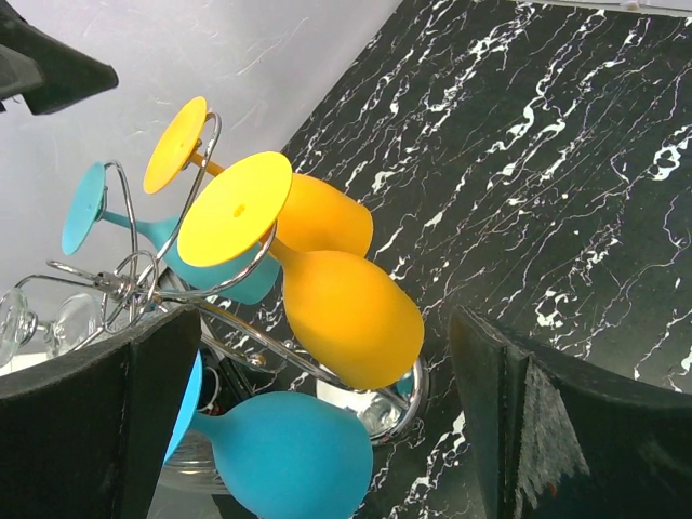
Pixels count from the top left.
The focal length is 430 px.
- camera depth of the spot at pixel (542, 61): 57.1 cm
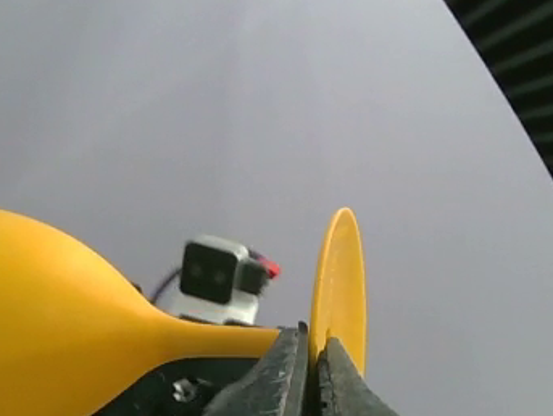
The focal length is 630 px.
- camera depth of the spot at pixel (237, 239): 85.0 cm
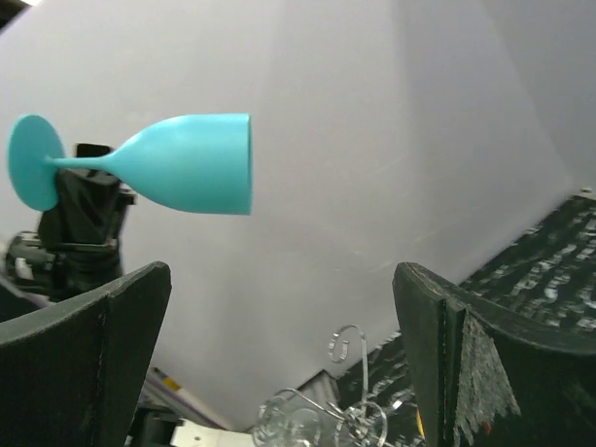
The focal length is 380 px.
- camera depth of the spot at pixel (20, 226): 73.9 cm
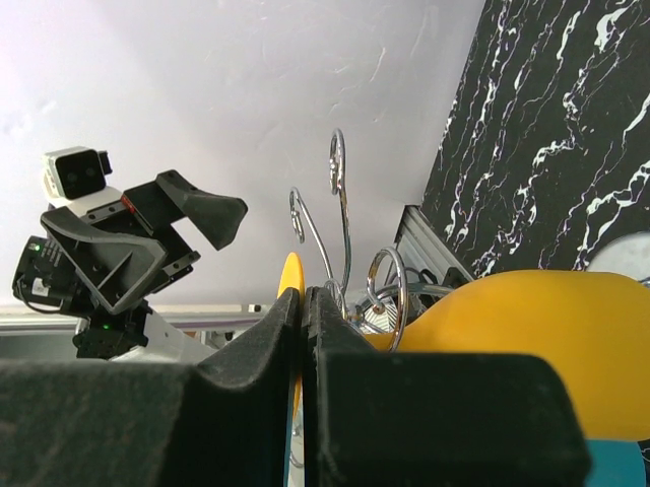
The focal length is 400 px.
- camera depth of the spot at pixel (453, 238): 69.8 cm
